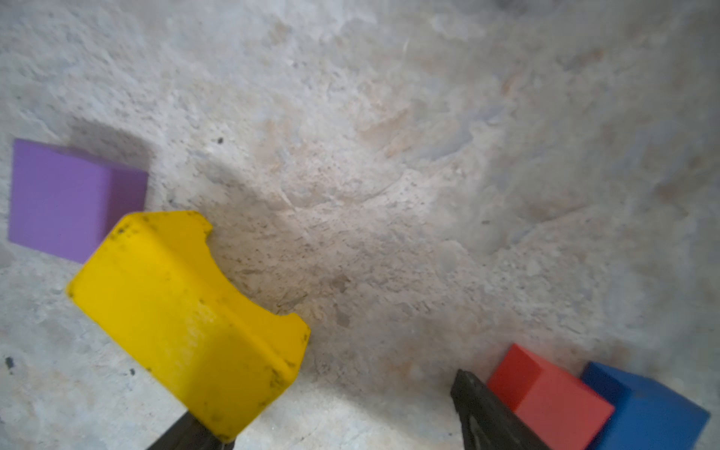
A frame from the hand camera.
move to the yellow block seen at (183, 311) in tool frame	4.0 cm left, then 4.5 cm up, then 1.1 cm back
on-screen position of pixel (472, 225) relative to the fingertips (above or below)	above
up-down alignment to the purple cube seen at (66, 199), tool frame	6.5 cm up
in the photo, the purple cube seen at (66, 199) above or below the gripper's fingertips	above
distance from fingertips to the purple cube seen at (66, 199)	10.5 cm
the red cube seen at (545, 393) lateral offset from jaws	6.5 cm right
